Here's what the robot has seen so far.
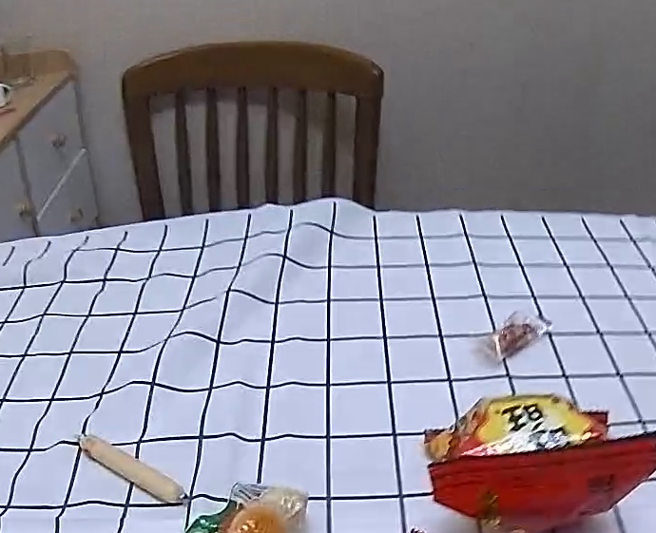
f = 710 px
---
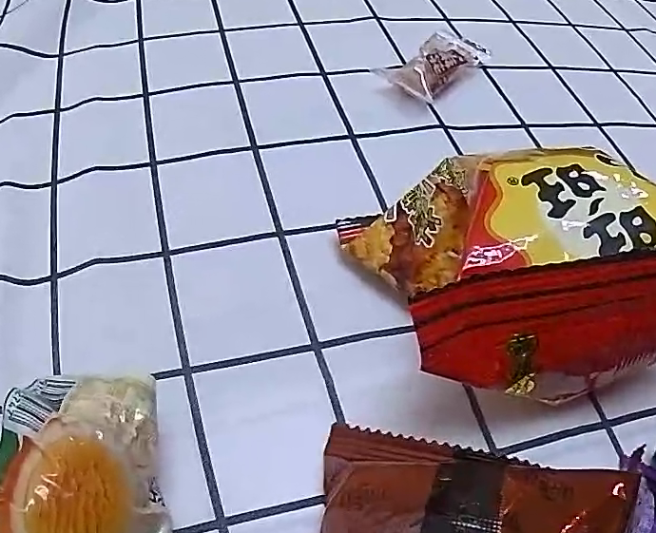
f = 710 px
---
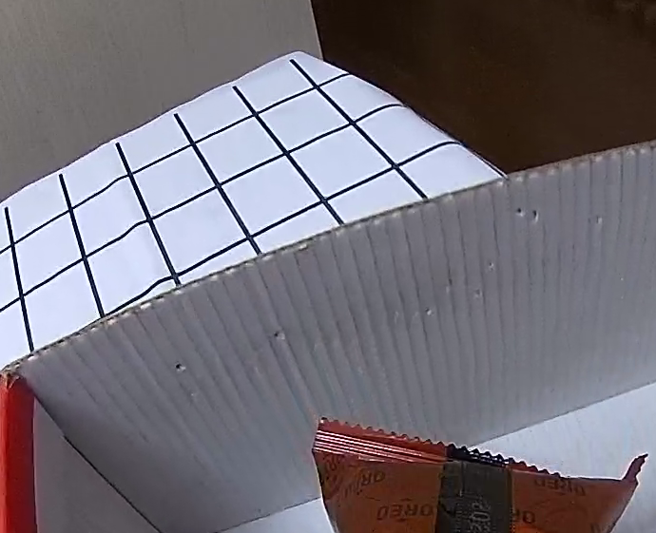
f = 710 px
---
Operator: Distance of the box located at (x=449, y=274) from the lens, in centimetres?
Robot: 16.9 cm
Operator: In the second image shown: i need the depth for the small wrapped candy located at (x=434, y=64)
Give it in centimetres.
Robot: 29.3 cm
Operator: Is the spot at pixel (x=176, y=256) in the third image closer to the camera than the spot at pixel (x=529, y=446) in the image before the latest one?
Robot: No
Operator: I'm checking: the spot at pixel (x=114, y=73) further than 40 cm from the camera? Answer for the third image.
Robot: Yes
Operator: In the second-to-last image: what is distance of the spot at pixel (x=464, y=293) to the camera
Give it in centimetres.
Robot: 14.9 cm
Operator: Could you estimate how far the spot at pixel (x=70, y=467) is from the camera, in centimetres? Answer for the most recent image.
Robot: 16.4 cm
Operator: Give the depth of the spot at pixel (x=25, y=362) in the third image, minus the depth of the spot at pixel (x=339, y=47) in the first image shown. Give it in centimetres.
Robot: -102.0 cm
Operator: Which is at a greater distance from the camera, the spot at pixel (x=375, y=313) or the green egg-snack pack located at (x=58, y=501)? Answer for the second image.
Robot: The spot at pixel (x=375, y=313)
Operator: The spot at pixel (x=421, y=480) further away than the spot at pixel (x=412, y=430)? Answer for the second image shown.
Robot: No
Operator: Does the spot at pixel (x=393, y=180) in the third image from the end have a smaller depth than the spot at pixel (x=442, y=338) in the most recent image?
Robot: No
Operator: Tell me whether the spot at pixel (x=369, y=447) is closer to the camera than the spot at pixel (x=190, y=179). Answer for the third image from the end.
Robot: Yes
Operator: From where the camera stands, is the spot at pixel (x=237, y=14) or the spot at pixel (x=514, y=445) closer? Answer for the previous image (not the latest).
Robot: The spot at pixel (x=514, y=445)
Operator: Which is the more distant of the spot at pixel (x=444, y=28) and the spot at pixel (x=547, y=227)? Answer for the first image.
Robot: The spot at pixel (x=444, y=28)
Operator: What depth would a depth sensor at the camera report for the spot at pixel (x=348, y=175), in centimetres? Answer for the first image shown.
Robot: 119.4 cm
